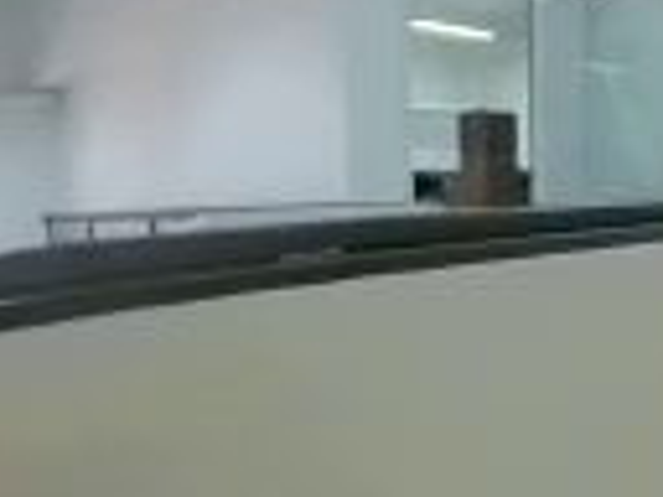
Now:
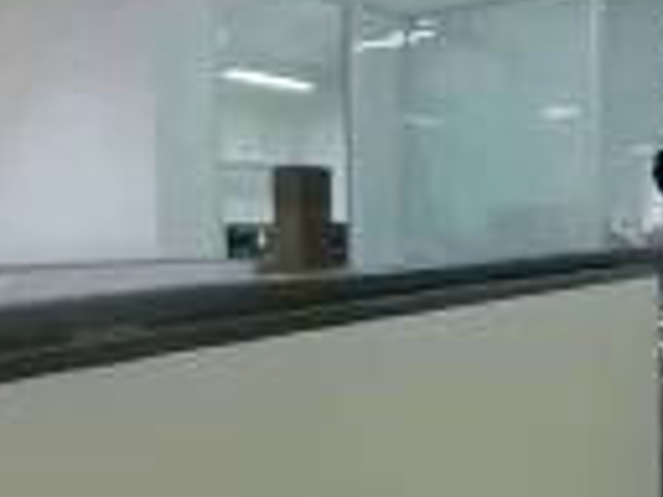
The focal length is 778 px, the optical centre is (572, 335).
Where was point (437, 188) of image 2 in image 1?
[622, 135]
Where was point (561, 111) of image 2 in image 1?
out of view
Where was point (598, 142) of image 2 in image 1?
out of view
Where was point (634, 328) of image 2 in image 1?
out of view
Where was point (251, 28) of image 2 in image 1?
out of view
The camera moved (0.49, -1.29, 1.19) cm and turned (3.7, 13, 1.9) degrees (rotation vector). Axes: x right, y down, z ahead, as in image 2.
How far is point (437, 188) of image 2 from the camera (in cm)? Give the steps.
Match in image 1: (622, 135)
Lens distortion: small
Corrected for the turn = (622, 135) rotated by (-3.7, -13, -1.9) degrees = (439, 187)
Shift in x = 439 − 437 = 2 px, too small to triangulate
Estimated depth ≈ 443.7 cm
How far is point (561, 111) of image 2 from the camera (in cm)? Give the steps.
Match in image 1: out of view, so can't triangulate
Estimated depth ≈ 403.3 cm
